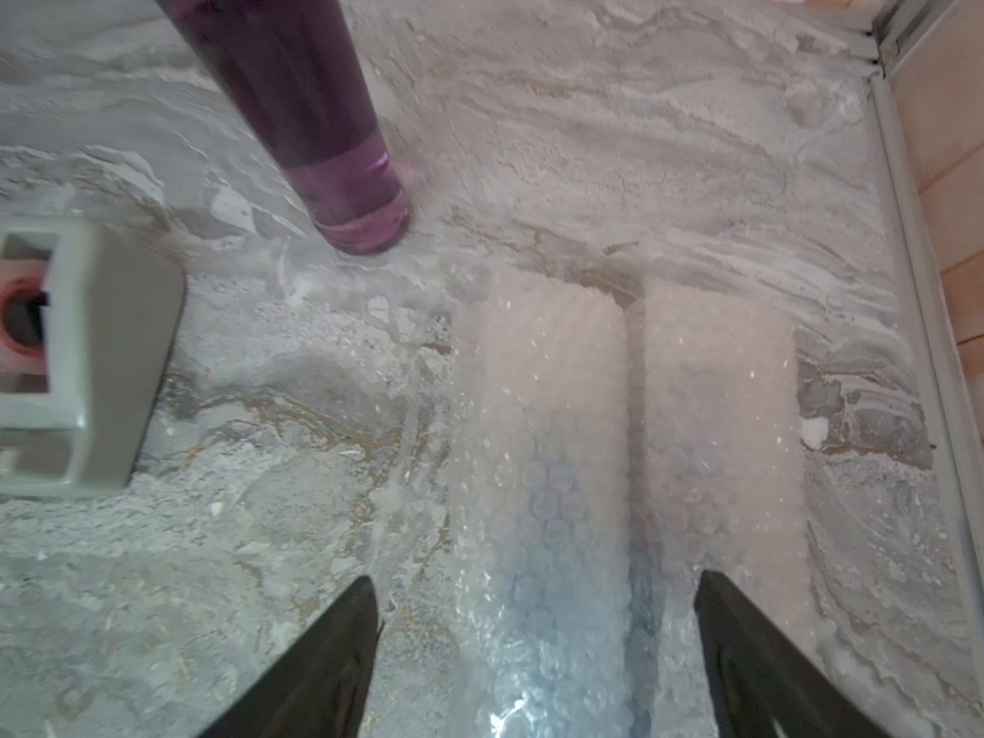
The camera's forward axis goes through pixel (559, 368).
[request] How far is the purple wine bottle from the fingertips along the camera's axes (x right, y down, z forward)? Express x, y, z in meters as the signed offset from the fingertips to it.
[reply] -0.091, -0.148, 0.045
